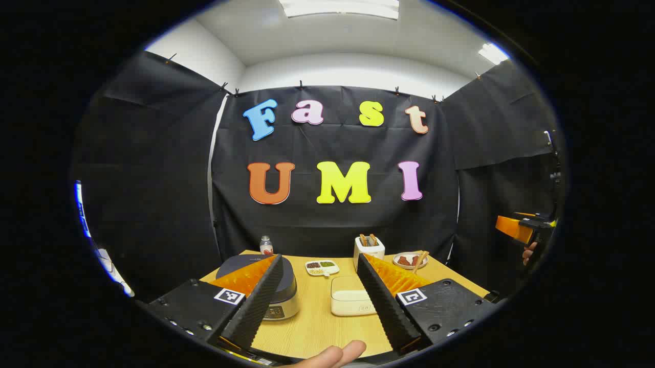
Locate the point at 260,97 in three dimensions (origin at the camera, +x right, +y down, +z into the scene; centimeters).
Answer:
(-49.4, -75.8, 98.4)

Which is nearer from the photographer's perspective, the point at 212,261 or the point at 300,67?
the point at 212,261

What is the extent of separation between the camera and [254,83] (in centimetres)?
107.2

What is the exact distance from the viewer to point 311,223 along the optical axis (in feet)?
3.031

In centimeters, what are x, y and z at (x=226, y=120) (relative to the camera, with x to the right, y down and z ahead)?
(-73.2, -55.0, 94.6)

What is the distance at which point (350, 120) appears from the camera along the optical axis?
0.977 m

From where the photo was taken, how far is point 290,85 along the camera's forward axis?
3.439ft

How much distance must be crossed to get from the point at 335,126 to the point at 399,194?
629 mm

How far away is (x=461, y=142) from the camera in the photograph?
31.52 inches

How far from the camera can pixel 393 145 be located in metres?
0.959

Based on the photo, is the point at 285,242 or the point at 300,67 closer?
the point at 285,242

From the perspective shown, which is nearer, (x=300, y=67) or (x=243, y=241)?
(x=243, y=241)

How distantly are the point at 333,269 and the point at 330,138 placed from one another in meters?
0.825

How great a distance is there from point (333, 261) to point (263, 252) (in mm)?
355

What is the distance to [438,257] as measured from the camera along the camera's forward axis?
791mm

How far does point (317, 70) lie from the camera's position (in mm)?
1094

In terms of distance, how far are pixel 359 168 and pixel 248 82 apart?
1.334 metres

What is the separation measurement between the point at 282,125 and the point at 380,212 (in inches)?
34.68

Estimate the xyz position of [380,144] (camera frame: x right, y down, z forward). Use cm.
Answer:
(34.8, -30.0, 97.4)

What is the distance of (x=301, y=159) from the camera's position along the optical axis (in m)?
0.960

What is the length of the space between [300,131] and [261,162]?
1.081 ft
